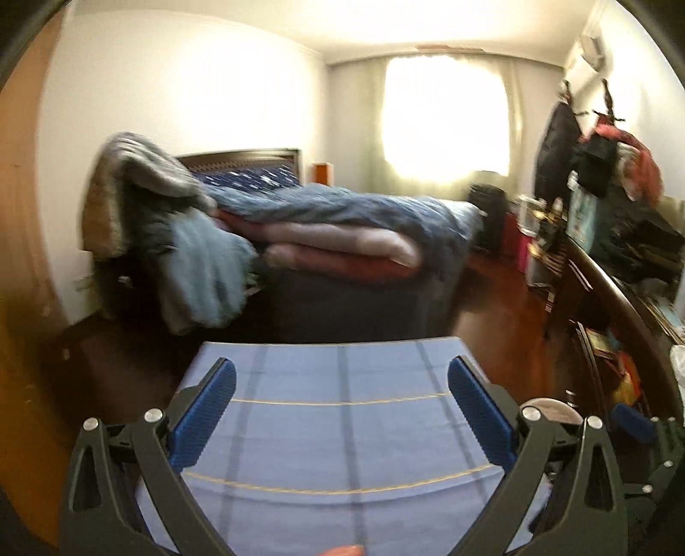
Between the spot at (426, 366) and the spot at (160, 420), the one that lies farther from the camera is the spot at (426, 366).
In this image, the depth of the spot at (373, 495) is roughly 25.0 cm.
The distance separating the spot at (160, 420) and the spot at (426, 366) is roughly 48.1 cm.
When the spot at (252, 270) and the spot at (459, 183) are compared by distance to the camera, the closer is the spot at (252, 270).
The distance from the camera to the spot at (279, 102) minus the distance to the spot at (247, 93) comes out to 38.9 cm.
